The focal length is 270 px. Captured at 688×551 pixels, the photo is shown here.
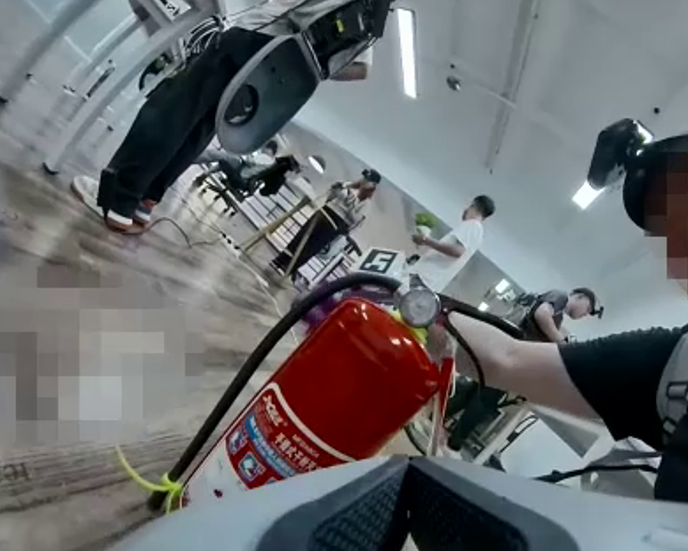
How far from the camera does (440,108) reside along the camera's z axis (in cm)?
369.7

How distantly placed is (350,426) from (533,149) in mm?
3986

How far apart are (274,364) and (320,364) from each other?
33.26 inches

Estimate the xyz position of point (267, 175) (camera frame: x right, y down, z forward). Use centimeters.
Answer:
(-100.5, -129.1, 351.3)

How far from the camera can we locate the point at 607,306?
2653 millimetres

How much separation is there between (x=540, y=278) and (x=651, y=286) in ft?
4.91

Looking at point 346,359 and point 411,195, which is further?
point 411,195

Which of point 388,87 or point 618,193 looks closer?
point 618,193

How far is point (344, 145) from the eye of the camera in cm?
488.9

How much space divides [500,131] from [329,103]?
139.29 inches

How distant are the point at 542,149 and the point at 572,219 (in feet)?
3.46

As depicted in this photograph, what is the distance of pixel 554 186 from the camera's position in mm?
2864

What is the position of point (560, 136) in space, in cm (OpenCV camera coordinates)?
(235.7, -175.4, 238.0)

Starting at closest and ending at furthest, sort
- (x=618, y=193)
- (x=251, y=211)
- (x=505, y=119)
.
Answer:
(x=618, y=193)
(x=505, y=119)
(x=251, y=211)

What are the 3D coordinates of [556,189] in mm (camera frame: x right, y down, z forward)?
(2716, -1280, 2855)

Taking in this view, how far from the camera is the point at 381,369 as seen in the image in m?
0.19

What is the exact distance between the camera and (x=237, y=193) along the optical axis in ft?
11.70

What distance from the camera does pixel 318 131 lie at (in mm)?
5183

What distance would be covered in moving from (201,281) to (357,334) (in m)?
1.09

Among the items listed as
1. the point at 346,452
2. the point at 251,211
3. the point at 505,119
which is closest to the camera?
the point at 346,452

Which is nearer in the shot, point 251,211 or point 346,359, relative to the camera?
point 346,359

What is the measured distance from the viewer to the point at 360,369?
19.7 cm

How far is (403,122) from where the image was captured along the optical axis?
443.2 centimetres
